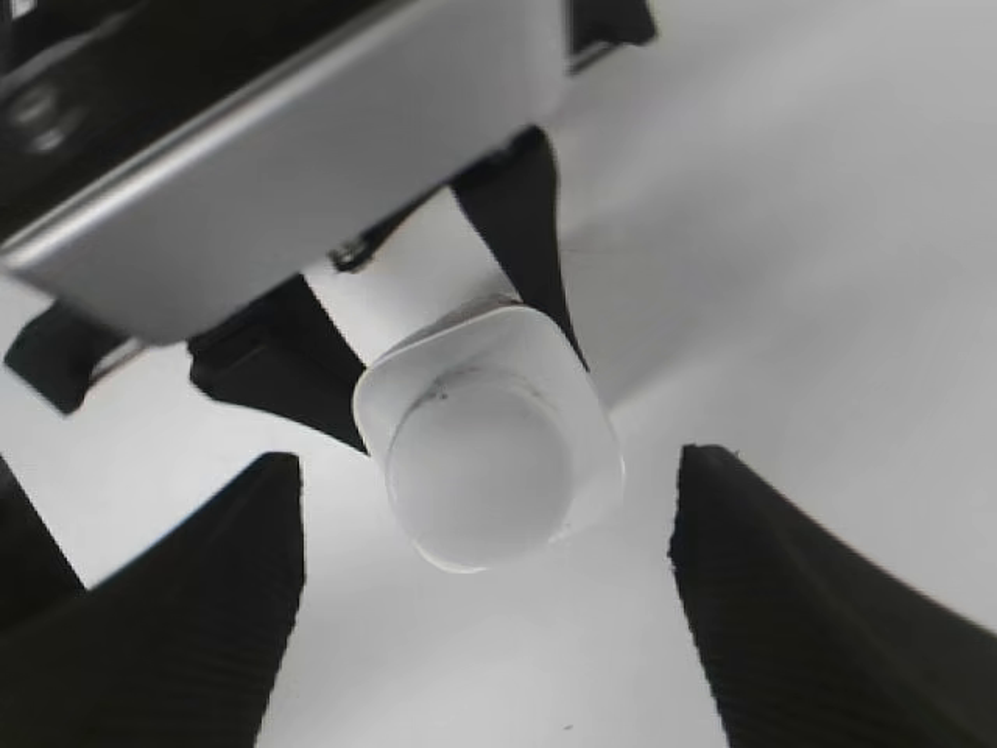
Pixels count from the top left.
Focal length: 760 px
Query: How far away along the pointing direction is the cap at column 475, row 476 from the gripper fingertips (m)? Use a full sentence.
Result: Along the gripper's pointing direction, the cap at column 475, row 476 lies ahead of the fingertips by 0.033m.
